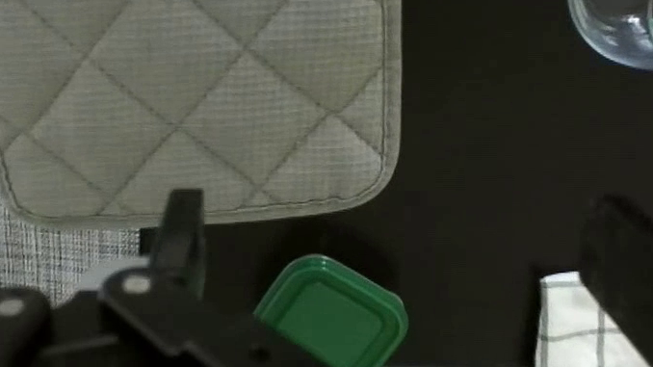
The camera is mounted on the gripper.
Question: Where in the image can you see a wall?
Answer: I'd need a view that shows the wall, and this one doesn't.

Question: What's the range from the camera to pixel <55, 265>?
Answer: 19 inches

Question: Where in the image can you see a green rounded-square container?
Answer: <331, 315>

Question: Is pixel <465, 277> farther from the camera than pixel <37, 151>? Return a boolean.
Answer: true

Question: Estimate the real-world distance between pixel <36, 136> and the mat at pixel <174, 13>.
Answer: 4 inches

